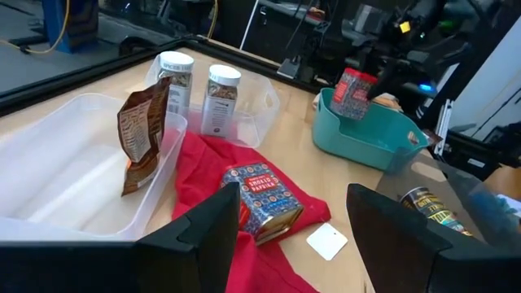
**Question:** So is the red cloth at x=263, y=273 left of the fingers, or right of them?
**Answer:** That's left.

**Question:** Determine the lateral and vertical displacement of the end effector required to align it with the dark brown packet at x=143, y=109 in the end effector's frame.
**Answer:** 5.0 in to the left and 0.2 in up should do it.

**Question:** Determine the axial distance between the fingertips and the red cloth.
**Answer:** Still 3.3 in.

**Question:** Determine the lateral and vertical displacement of the end effector required to align it with the small white card at x=326, y=240 in the end effector's frame.
**Answer:** Go 2.7 in to the right and 6.3 in down.

